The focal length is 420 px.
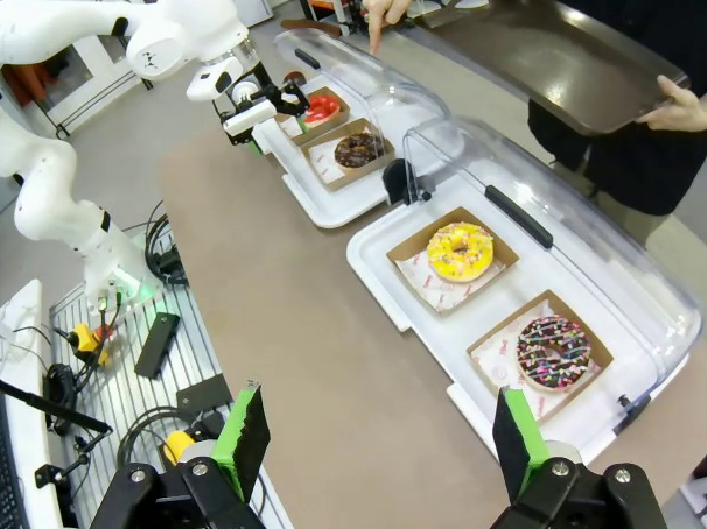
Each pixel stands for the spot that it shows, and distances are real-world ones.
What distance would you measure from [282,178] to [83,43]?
3.54 m

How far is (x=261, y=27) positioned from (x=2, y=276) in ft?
9.95

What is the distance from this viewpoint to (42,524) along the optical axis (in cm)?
57.7

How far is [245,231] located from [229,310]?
16.2 centimetres

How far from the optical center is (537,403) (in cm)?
46.2

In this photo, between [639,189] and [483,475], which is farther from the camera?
[639,189]

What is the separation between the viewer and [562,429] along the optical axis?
436 mm

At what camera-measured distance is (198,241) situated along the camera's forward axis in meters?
0.77

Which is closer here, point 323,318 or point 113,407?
point 323,318

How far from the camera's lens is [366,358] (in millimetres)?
564

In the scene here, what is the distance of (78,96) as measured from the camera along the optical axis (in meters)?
3.15

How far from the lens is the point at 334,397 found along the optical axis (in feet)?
1.78

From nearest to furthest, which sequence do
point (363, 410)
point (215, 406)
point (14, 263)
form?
point (363, 410), point (215, 406), point (14, 263)

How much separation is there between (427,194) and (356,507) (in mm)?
452

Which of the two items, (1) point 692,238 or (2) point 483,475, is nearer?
(2) point 483,475

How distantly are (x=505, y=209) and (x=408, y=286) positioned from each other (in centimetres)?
22.0

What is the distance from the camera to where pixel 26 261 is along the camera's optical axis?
2421 millimetres

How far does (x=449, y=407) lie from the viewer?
0.50 m

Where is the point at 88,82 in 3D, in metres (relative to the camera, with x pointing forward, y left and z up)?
(3.118, 2.444, 1.703)

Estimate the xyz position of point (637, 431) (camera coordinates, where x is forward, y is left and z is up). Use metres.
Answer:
(0.414, -0.353, -0.205)

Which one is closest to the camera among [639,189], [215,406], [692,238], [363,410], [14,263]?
[363,410]

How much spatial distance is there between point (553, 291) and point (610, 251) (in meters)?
0.13

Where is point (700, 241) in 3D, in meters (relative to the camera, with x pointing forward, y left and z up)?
(1.409, -1.515, 0.116)
